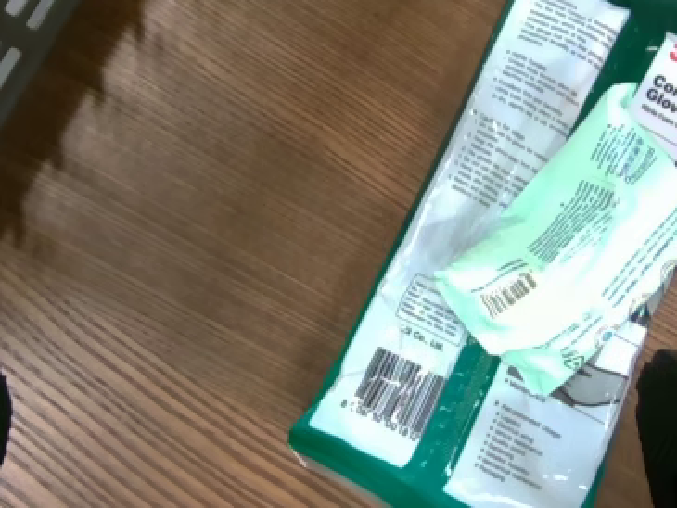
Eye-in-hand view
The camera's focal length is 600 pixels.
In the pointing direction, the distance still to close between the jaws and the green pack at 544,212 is 147 mm.
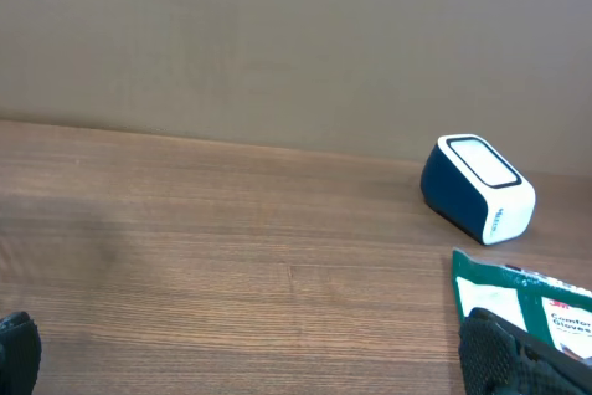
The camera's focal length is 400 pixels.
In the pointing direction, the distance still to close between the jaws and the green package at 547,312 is 199 mm.
